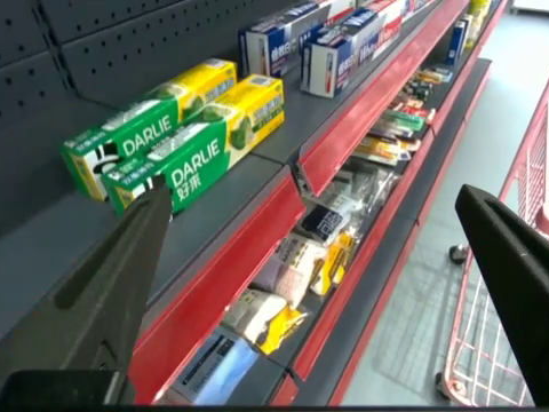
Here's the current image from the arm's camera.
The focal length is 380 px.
* **the point at (106,78) depth value:** 54.0 cm
* **the point at (73,47) depth (from camera):** 49.4 cm
* **the point at (421,173) range from camera:** 155.4 cm
* **more distant of the shelf seen at (254,183) / the point at (504,123):** the point at (504,123)
* **sensor-to-point at (205,222) distance:** 29.1 cm
